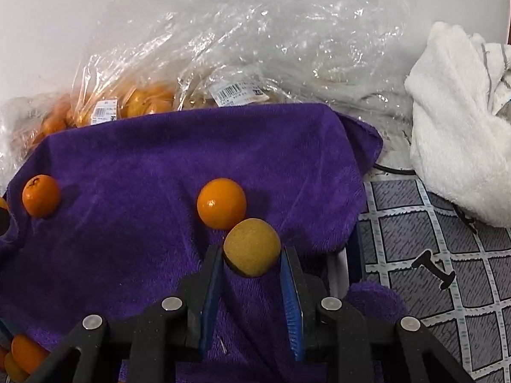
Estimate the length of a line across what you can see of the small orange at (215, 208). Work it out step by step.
Physical span ≈ 3.2 cm
Edges: (201, 220), (242, 188)
Apparent span = √((242 - 201)² + (220 - 188)²) = 52 px
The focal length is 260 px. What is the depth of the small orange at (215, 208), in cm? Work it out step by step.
Distance = focal length × physical span / apparent span = 260 × 3.2 / 52 = 16.0 cm
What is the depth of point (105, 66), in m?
0.306
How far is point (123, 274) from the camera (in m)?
0.156
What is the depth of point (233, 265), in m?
0.114
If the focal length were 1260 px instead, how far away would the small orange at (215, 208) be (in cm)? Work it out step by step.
Distance = focal length × physical span / apparent span = 1260 × 3.2 / 52 = 77.5 cm
